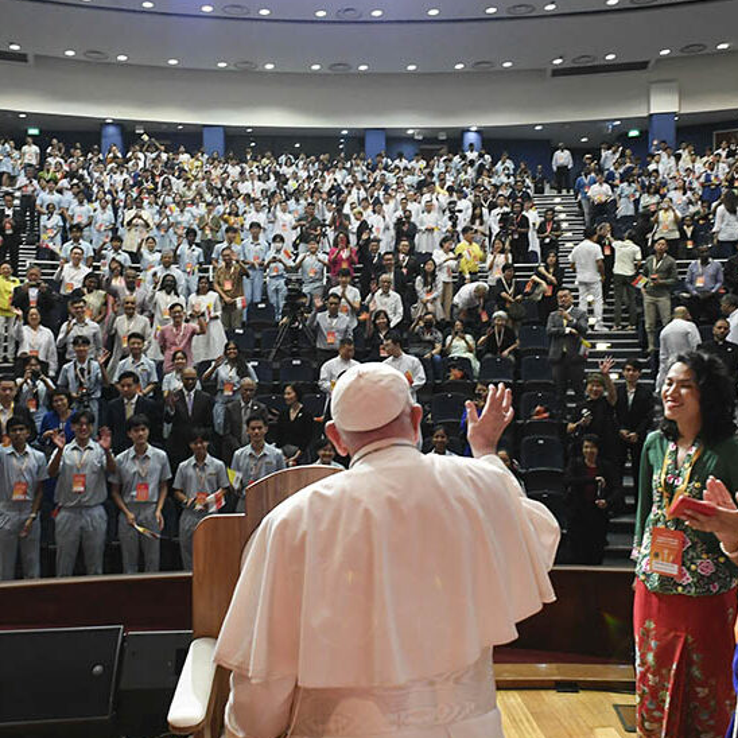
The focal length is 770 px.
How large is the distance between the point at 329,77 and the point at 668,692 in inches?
891

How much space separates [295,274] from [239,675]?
11142 millimetres

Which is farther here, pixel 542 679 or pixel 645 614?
pixel 542 679

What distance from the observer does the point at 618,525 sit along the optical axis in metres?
6.72

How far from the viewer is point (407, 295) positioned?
10281 mm

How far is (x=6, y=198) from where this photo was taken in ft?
44.3

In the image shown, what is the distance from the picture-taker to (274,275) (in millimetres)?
11003

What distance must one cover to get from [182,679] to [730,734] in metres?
1.48

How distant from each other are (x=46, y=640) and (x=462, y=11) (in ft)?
56.4

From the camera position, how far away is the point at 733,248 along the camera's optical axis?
11.6 meters

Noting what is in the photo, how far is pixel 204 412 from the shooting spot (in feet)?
23.2

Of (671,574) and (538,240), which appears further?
(538,240)

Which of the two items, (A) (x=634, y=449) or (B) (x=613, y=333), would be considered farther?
(B) (x=613, y=333)

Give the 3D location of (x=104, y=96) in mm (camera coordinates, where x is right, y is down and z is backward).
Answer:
(-7591, -7825, -22034)

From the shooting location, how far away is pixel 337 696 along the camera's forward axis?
1.52 metres

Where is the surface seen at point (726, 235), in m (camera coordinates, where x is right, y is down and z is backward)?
(5.45, -2.05, -11.70)

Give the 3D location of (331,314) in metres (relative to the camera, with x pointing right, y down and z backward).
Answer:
(-0.44, -0.65, -9.22)

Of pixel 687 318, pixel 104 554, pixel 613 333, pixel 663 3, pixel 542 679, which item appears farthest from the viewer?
pixel 663 3

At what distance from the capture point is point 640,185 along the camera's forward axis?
15.3 meters

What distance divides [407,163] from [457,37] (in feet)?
11.1

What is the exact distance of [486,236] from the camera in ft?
43.1

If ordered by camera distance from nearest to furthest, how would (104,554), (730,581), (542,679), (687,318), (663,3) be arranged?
(730,581), (542,679), (104,554), (687,318), (663,3)

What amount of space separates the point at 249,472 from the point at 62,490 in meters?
1.42
